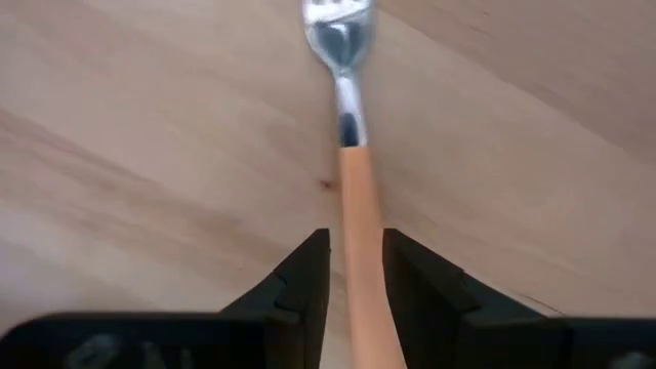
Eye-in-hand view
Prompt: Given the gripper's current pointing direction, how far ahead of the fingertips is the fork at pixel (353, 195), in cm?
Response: 1.6 cm

